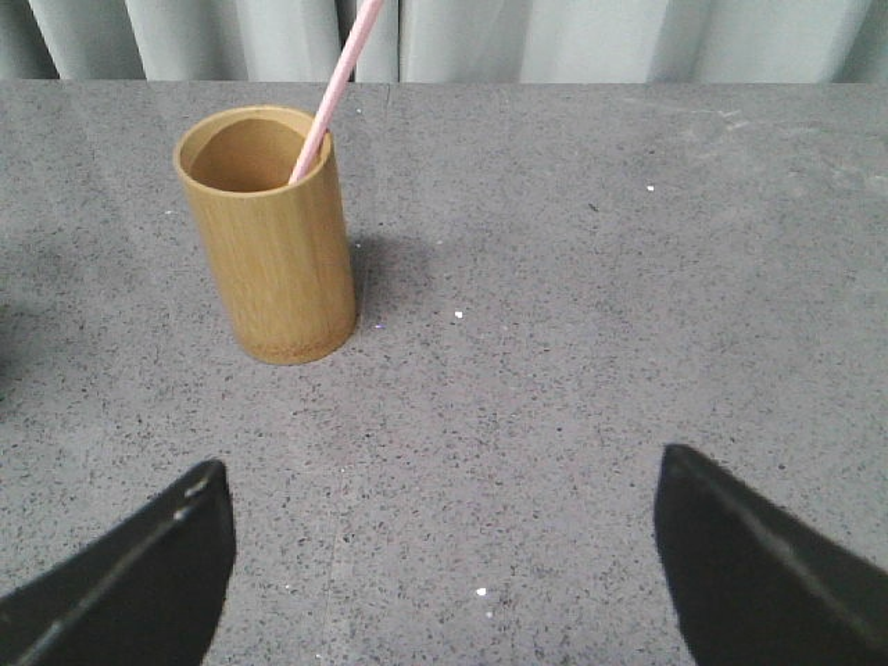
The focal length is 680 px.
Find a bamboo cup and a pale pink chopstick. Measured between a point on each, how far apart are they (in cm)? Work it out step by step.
Bamboo cup: at (272, 235), depth ≈ 33.2 cm
Pale pink chopstick: at (335, 83), depth ≈ 34.1 cm
Difference in the image plane ≈ 8.1 cm
Depth difference = 34.1 − 33.2 = 0.9 cm
Straight-line distance = √(difference in the image plane² + depth difference²) = √(8.1² + 0.9²) = 8.1 cm
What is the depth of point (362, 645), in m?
0.303
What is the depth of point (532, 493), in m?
0.354
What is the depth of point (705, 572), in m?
0.096
